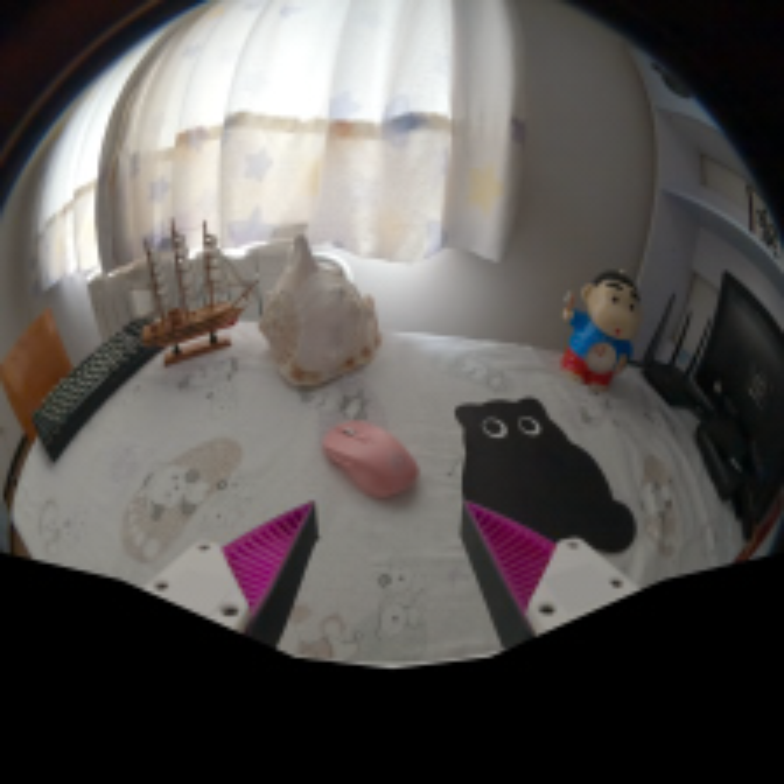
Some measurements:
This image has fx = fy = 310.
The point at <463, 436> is 0.00 m above the table.
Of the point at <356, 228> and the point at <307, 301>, the point at <307, 301> is lower.
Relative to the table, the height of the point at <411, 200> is 0.24 m.
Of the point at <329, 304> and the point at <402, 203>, the point at <329, 304> is lower.
